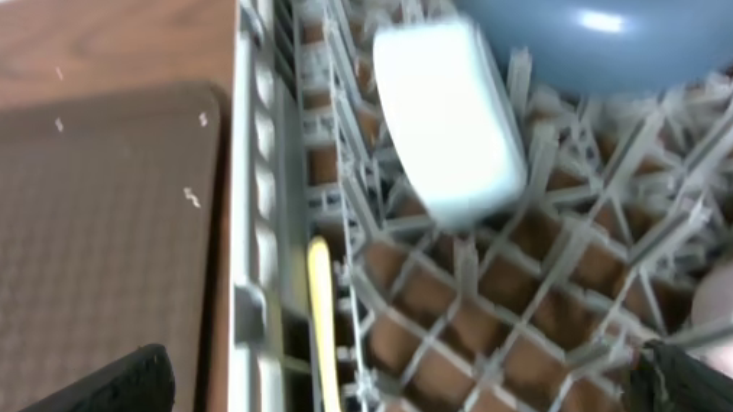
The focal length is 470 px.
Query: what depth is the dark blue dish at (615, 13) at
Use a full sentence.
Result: By my estimate, the dark blue dish at (615, 13) is 24.3 cm from the camera.
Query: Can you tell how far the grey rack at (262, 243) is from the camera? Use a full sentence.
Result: The distance from the camera to the grey rack at (262, 243) is 25.3 cm.
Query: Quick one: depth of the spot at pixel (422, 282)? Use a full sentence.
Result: The distance between the lens and the spot at pixel (422, 282) is 30.4 cm.
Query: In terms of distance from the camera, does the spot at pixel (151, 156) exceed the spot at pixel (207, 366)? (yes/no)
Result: Yes
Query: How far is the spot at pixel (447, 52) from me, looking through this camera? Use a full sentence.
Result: The estimated depth of the spot at pixel (447, 52) from the camera is 22.1 cm.
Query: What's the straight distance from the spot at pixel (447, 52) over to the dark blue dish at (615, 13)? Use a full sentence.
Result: The actual distance between the spot at pixel (447, 52) and the dark blue dish at (615, 13) is close to 10.2 cm.
